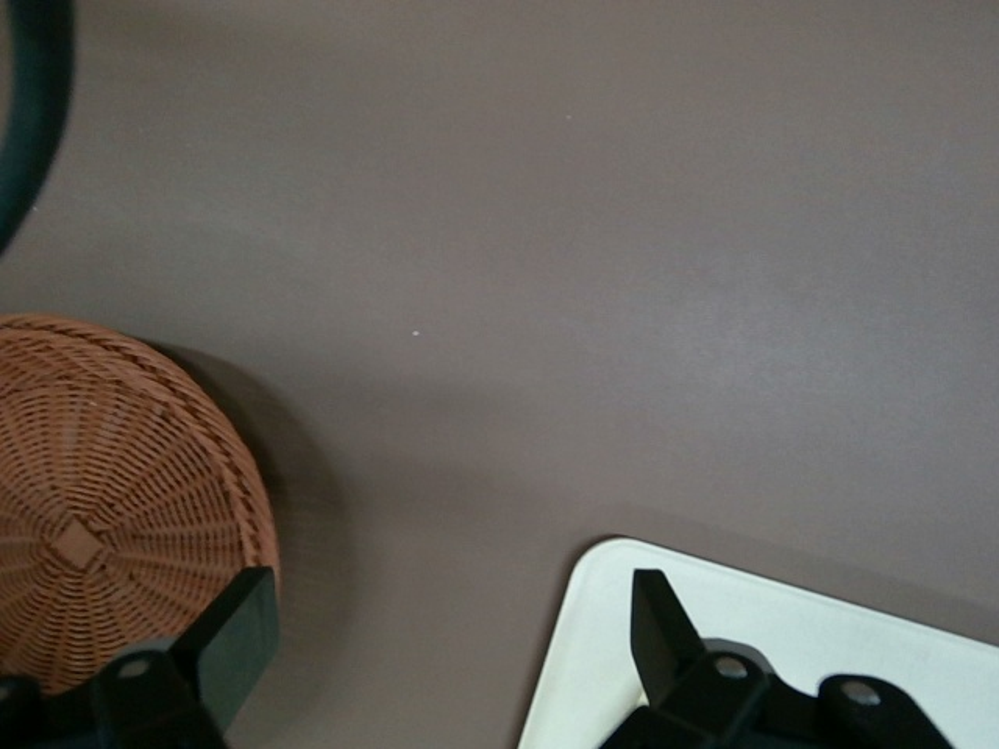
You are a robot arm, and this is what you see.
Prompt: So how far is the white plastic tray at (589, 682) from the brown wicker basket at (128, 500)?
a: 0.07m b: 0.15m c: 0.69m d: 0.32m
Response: d

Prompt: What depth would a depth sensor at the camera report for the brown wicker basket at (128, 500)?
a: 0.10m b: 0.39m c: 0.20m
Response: b

